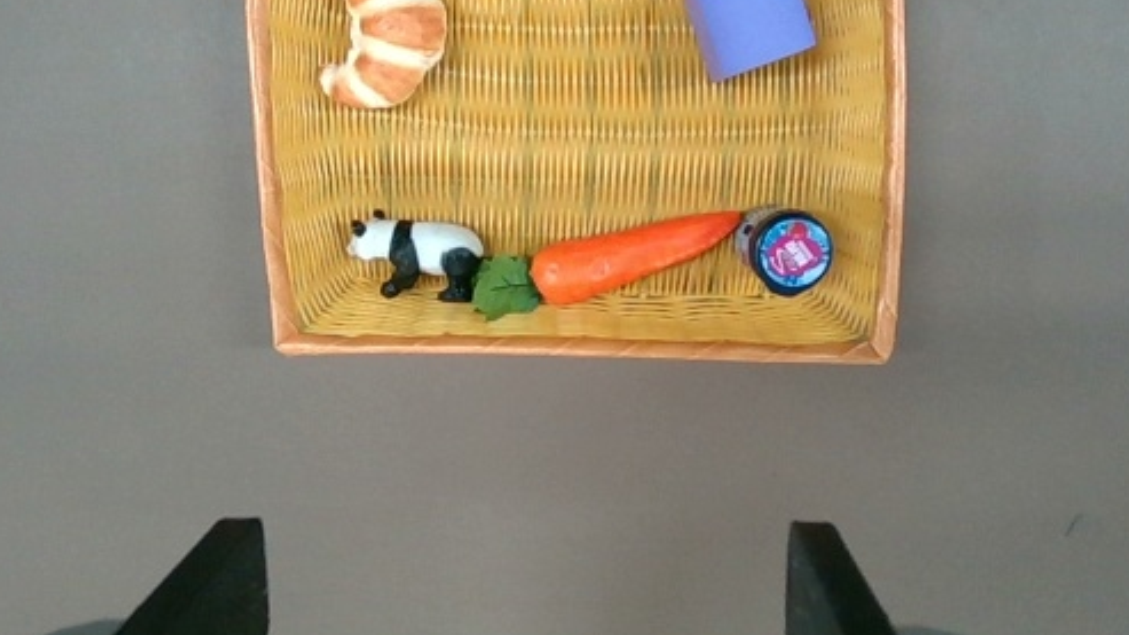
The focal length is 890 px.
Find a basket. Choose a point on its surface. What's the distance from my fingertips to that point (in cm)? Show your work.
Where the fingertips would meet: at (526, 575), depth ≈ 16.4 cm
Basket: at (571, 115), depth ≈ 60.3 cm
Ahead = object depth − fingertip depth = 60.3 − 16.4 = 43.9 cm
Right of the fingertips ≈ 0.3 cm
Down from the fingertips ≈ -14.6 cm
Distance = √(ahead² + right² + down²) = √(43.9² + 0.3² + (-14.6)²) = 46.3 cm
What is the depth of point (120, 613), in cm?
65.9
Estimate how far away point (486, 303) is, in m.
0.583
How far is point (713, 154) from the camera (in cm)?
60.3
